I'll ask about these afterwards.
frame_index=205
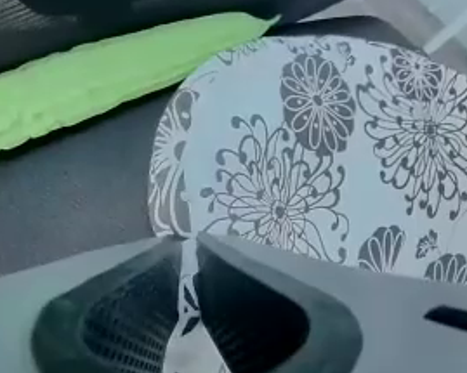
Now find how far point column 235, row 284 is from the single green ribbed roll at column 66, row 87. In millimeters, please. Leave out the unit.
136
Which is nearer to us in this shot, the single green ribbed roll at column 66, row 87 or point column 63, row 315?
point column 63, row 315
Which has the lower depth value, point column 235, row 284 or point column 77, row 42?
point column 235, row 284
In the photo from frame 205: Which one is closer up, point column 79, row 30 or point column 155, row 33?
point column 79, row 30
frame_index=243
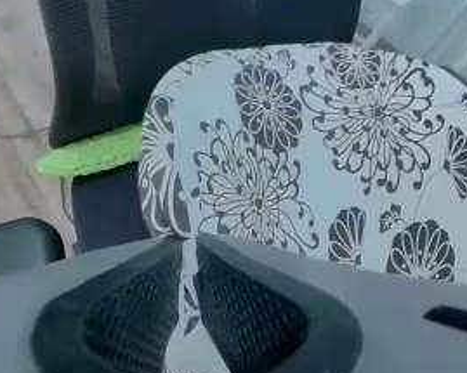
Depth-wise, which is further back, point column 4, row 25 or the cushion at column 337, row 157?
point column 4, row 25
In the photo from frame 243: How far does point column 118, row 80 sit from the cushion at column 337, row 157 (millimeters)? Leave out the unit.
223
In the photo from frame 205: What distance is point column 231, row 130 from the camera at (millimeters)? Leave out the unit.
161
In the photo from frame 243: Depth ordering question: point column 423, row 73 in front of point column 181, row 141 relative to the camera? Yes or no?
No
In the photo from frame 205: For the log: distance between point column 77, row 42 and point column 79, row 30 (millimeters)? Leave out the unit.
10
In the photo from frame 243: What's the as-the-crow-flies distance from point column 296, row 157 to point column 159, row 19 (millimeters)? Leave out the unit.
181
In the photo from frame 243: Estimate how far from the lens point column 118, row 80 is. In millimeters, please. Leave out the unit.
235
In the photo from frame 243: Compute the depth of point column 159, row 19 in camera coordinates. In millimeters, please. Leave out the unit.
211
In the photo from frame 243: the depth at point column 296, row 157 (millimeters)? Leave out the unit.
208
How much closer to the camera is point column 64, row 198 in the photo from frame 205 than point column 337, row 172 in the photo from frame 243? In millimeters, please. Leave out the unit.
85
